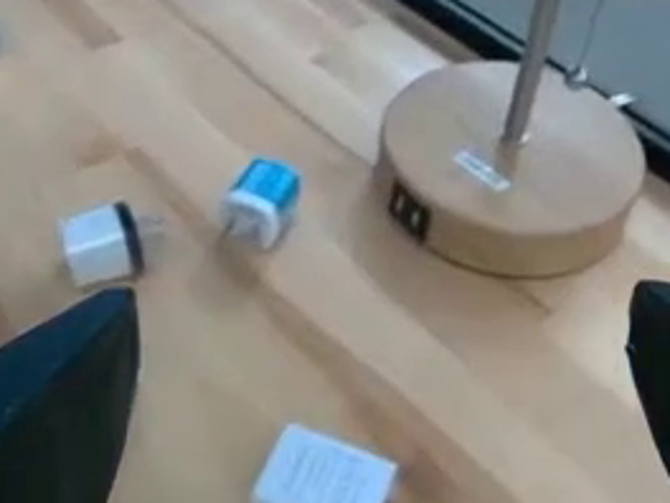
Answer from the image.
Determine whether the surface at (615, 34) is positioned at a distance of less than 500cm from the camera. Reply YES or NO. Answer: YES
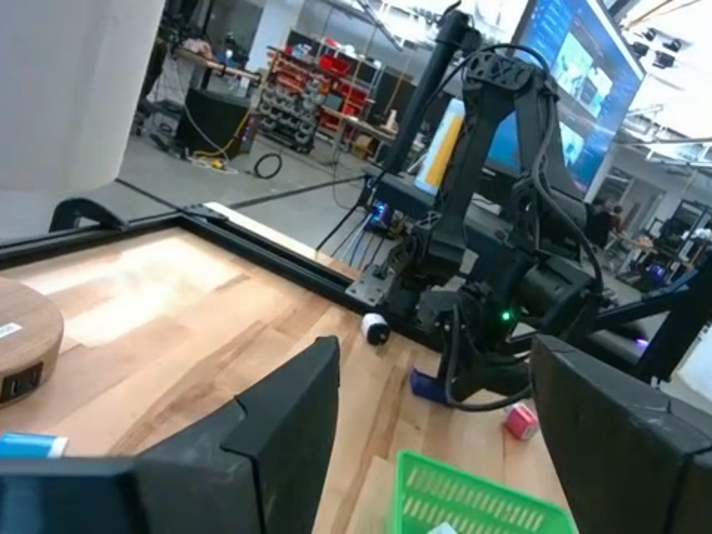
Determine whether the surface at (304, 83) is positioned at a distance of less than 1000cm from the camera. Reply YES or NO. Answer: YES
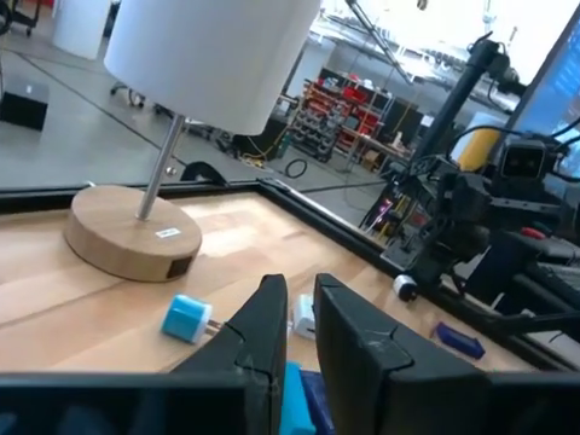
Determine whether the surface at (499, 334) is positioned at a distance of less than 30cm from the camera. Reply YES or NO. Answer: NO
